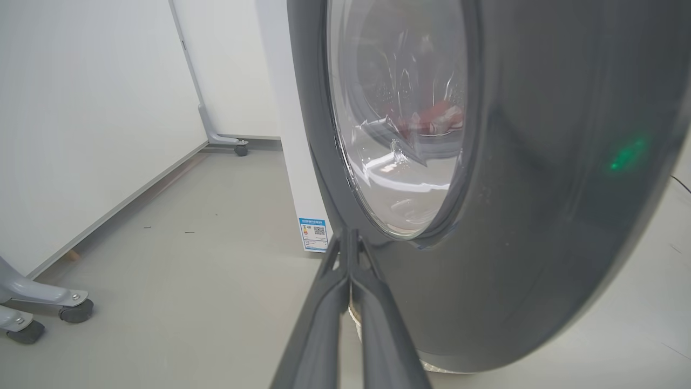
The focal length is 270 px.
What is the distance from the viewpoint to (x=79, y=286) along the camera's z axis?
0.628m

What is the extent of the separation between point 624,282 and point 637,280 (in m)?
0.043

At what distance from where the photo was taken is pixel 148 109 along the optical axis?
2.816 feet

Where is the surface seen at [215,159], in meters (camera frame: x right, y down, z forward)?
(-0.580, -0.151, 1.178)

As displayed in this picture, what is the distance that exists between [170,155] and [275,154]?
39.6cm

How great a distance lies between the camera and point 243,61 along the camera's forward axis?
0.950 metres

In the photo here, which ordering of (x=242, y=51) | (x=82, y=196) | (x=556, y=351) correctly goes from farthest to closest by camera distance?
1. (x=242, y=51)
2. (x=82, y=196)
3. (x=556, y=351)

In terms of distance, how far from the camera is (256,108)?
105.6 centimetres

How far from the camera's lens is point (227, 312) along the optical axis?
1.830 feet

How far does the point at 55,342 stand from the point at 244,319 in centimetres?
39.0

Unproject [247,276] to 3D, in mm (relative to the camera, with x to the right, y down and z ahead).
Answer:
(-234, 202, 639)

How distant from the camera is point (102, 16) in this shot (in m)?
0.674

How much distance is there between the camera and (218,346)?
1.634 ft

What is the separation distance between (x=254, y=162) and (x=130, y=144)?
0.430 meters

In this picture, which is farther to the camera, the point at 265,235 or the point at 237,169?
the point at 237,169

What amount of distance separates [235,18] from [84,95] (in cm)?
50.1

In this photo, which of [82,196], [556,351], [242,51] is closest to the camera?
[556,351]

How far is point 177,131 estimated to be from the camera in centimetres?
99.3

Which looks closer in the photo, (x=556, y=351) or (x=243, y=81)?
(x=556, y=351)

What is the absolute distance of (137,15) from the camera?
0.771 metres

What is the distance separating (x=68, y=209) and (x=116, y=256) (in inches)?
6.67

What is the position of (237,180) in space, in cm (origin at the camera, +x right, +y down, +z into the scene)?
(-41.2, -4.8, 101.5)

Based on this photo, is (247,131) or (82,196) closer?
(82,196)
